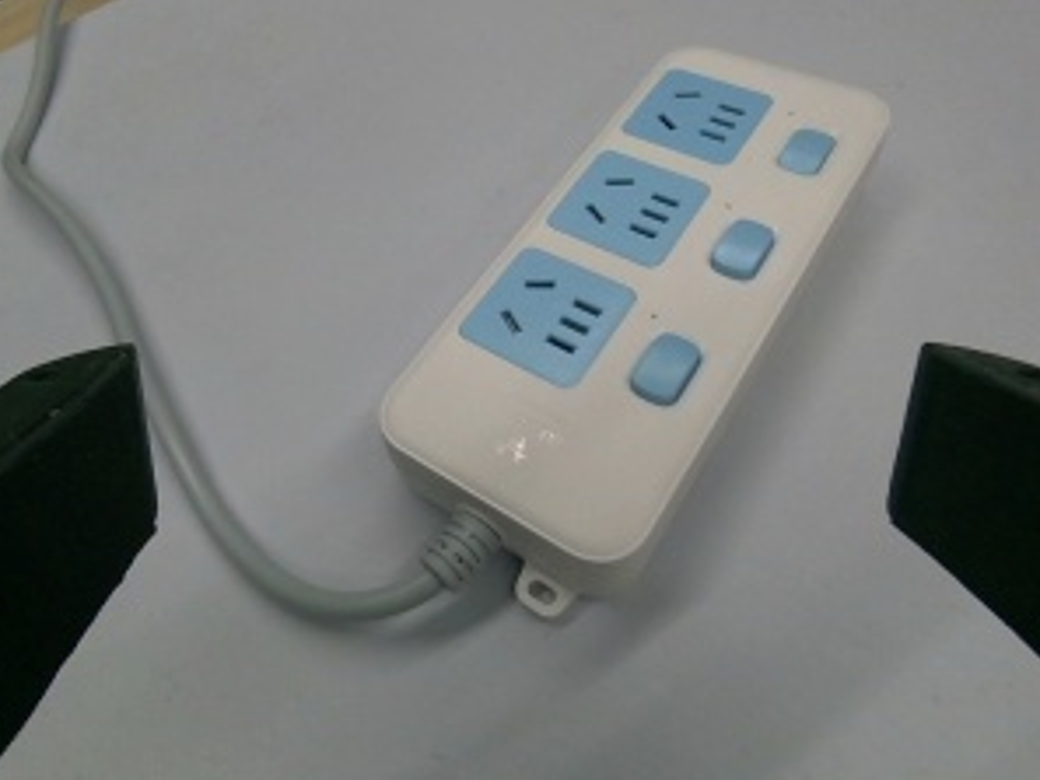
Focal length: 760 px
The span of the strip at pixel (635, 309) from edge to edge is 0.07 m.
